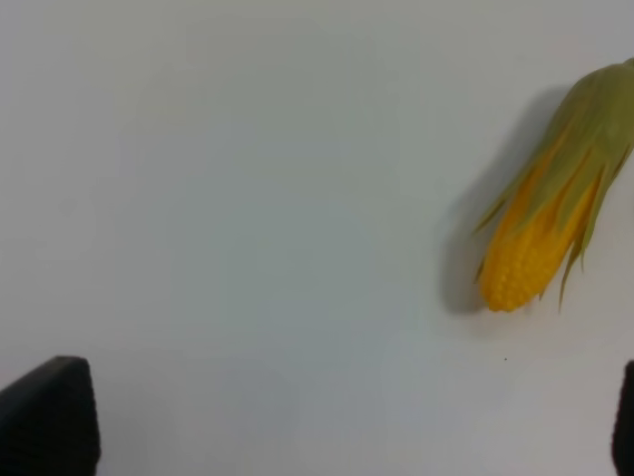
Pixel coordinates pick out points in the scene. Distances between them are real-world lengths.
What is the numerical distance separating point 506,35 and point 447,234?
16.3cm

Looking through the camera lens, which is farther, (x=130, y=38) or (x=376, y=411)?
(x=130, y=38)

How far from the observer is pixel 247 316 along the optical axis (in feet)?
1.332

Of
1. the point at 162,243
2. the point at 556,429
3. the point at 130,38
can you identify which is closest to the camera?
the point at 556,429

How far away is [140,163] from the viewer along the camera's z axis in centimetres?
45.2

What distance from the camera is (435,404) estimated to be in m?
0.382

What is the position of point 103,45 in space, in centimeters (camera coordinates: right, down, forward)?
(-15.2, -13.7, 48.8)

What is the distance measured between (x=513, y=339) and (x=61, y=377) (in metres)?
0.333

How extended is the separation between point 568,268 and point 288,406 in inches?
7.39

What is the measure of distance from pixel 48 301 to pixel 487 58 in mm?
333

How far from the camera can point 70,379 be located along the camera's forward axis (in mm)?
114

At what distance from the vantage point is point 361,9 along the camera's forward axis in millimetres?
499

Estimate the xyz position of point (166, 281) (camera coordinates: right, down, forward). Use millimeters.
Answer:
(-92, 27, 416)

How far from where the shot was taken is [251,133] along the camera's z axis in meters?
0.461

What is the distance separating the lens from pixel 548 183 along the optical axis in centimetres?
38.9

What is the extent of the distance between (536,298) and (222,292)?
19.3 cm

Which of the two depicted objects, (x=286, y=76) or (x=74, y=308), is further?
(x=286, y=76)

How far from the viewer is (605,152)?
0.394 m

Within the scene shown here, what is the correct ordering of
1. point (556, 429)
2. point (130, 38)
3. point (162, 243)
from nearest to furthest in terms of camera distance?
point (556, 429), point (162, 243), point (130, 38)

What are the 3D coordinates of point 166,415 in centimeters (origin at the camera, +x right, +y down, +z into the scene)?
(-8.3, 9.7, 37.7)

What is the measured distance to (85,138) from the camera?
458 millimetres

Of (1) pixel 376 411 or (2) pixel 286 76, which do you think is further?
(2) pixel 286 76

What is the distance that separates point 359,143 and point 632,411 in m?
0.354
